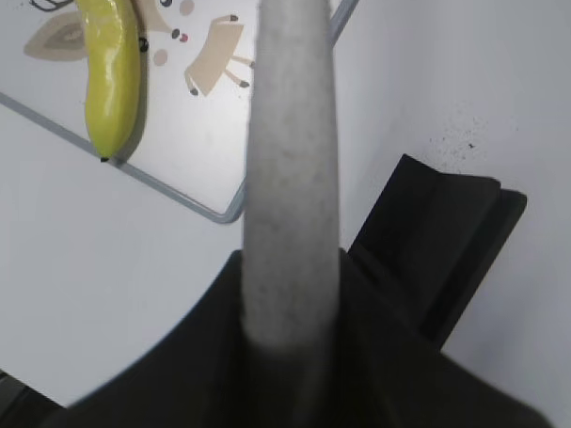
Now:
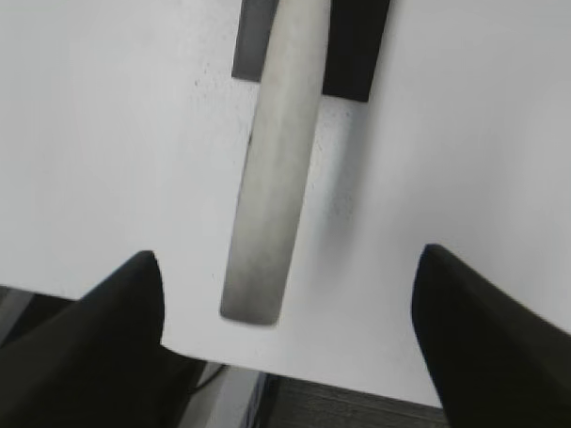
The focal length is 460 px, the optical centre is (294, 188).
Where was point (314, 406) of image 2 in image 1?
out of view
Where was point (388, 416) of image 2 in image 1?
out of view
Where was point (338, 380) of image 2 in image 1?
out of view
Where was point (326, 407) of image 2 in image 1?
out of view
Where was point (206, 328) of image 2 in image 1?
out of view
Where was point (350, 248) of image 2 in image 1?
out of view
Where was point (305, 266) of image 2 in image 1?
out of view
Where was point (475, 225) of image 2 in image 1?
out of view
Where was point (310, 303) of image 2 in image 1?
out of view
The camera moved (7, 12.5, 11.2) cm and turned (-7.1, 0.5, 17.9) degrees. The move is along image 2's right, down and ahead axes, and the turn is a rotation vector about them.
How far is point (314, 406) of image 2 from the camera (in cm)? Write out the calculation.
Match in image 1: out of view, so can't triangulate
Depth ~ 122.1 cm
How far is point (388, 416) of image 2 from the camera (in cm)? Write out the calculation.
Match in image 1: out of view, so can't triangulate
Depth ~ 121.2 cm
